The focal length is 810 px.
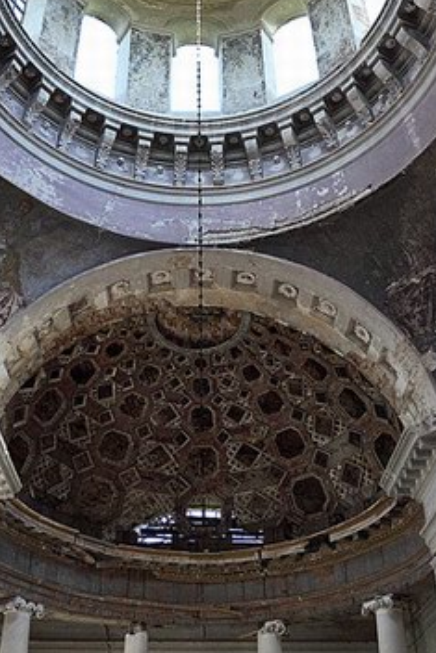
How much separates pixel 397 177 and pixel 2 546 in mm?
9903

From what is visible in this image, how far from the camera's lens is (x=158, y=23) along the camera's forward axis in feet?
51.8

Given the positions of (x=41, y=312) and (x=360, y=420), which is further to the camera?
(x=360, y=420)

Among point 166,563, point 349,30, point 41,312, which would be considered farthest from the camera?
point 166,563

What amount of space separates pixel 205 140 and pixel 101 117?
165 centimetres

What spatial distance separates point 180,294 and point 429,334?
3746 mm

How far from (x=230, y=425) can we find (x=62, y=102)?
750 cm

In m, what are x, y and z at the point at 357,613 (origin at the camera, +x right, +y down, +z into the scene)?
(2.79, 5.77, 16.32)

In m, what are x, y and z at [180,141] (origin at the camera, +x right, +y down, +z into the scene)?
(-0.59, -2.90, 12.80)

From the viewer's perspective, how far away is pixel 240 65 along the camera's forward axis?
15191 millimetres

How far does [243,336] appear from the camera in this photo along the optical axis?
15.5 meters

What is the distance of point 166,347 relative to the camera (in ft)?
51.8

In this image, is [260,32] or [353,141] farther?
[260,32]

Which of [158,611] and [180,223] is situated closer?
[180,223]

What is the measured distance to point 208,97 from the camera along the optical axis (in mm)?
14669

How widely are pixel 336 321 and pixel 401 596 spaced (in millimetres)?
6139

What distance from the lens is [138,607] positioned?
16.7m

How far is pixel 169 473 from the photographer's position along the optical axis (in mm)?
17066

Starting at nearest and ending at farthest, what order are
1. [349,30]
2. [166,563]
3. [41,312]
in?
[41,312], [349,30], [166,563]

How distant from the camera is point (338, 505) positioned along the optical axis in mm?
16611

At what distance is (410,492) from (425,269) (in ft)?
10.6

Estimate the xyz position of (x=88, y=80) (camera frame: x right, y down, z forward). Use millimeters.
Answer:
(-2282, -4298, 14219)

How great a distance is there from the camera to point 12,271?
11279 mm
